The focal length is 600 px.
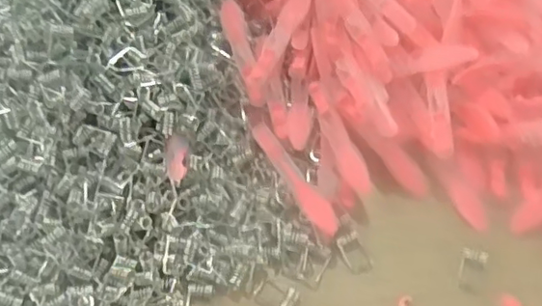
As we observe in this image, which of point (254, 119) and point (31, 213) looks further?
point (254, 119)

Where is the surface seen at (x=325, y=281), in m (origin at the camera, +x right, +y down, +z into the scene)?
(0.029, 0.071, 0.338)

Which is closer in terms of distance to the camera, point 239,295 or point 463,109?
point 239,295

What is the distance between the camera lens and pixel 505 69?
37.8 centimetres

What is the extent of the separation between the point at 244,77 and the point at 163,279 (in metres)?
0.132

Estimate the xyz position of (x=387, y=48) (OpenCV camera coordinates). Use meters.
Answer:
(0.071, -0.064, 0.378)

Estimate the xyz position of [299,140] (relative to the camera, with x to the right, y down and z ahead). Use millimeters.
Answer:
(16, -8, 360)

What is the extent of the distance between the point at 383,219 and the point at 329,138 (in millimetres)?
56

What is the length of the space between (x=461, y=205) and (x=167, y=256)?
170 mm

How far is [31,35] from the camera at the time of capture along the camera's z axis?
35.7 centimetres

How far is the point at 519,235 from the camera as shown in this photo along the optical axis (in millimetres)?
347

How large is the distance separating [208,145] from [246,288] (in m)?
0.093

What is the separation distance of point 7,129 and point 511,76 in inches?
11.82

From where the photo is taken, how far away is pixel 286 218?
353 millimetres

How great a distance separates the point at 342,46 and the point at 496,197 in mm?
128

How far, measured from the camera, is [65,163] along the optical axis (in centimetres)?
34.1

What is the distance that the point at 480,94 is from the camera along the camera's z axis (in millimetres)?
381

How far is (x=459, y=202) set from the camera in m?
0.357

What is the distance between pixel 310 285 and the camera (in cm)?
33.7

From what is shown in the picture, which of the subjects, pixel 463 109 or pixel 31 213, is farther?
pixel 463 109

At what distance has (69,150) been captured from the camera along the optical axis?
1.135ft
